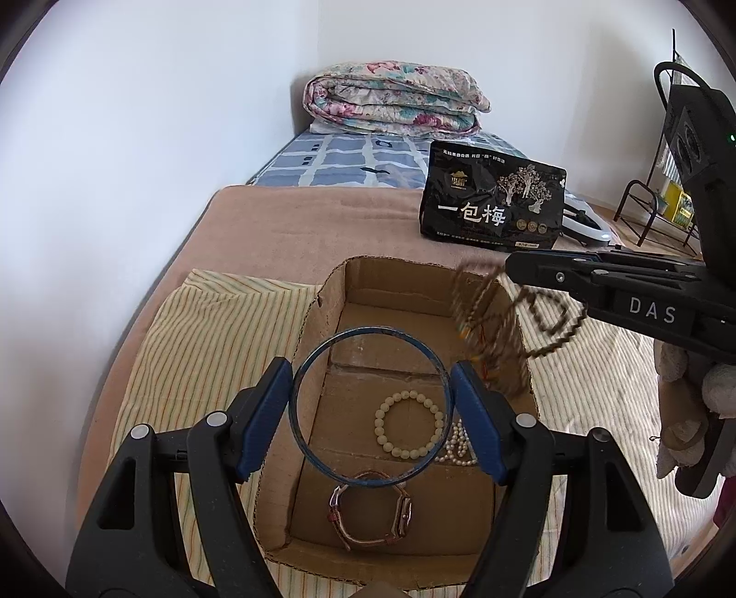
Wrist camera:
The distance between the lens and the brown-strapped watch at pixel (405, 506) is 0.146 meters.
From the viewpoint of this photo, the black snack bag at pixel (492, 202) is 0.388 meters away.
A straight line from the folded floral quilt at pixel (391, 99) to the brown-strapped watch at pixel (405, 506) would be 1.161 meters long.
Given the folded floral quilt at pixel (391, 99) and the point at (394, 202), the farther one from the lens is the folded floral quilt at pixel (391, 99).
